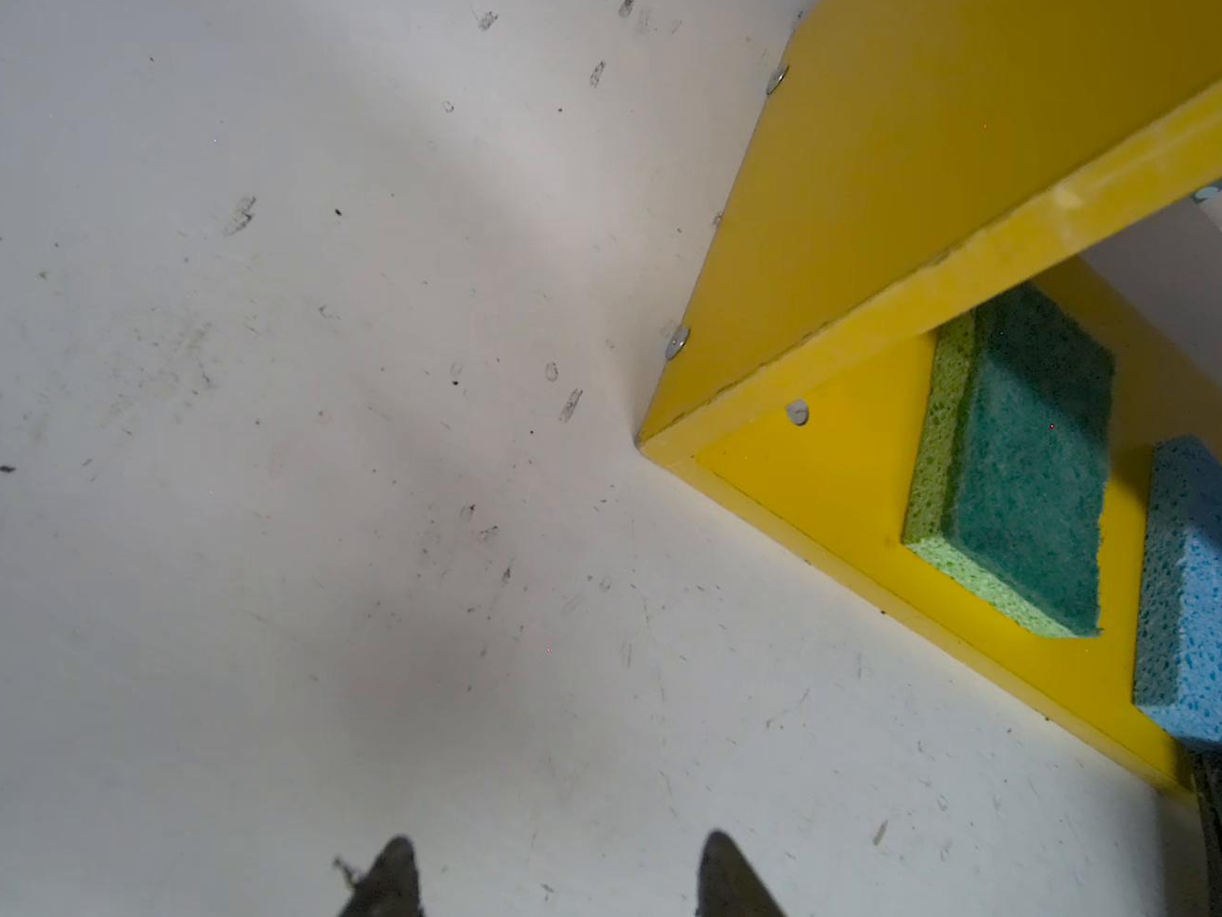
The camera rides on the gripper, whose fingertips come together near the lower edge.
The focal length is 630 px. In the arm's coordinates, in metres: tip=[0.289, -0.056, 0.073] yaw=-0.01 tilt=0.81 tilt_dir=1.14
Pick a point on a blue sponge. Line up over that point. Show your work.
Blue sponge: pixel (1212, 641)
Where the gripper would land: (441, 795)
Gap right in the picture ≈ 0.295 m
Gap up in the picture ≈ 0.036 m
Picture right, in the arm's axes = (cos(yaw), sin(yaw)) = (cos(-0.01), sin(-0.01)) = (1.000, -0.010)
Picture up, in the arm's axes = (-sin(yaw), cos(yaw)) = (0.010, 1.000)
Move = gap right × picture right + gap up × picture up = 0.295 × (1.000, -0.010) + 0.036 × (0.010, 1.000) = (0.295, 0.033) m
Target = tip + move = (0.289, -0.056) + (0.295, 0.033) = (0.584, -0.023) m
Distance to move = √(0.295² + 0.033²) = 0.297 m
Already lined up (within 0.02 m)? 0.297 ≥ 0.02, so no
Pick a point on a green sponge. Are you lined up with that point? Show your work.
Green sponge: pixel (1012, 461)
Where the gripper would land: (441, 795)
Gap right in the picture ≈ 0.182 m
Gap up in the picture ≈ 0.090 m
Picture right, in the arm's axes = (cos(yaw), sin(yaw)) = (cos(-0.01), sin(-0.01)) = (1.000, -0.010)
Picture up, in the arm's axes = (-sin(yaw), cos(yaw)) = (0.010, 1.000)
Move = gap right × picture right + gap up × picture up = 0.182 × (1.000, -0.010) + 0.090 × (0.010, 1.000) = (0.183, 0.088) m
Target = tip + move = (0.289, -0.056) + (0.183, 0.088) = (0.472, 0.032) m
Distance to move = √(0.183² + 0.088²) = 0.203 m
Lined up (within 0.02 m)? 0.203 ≥ 0.02, so no
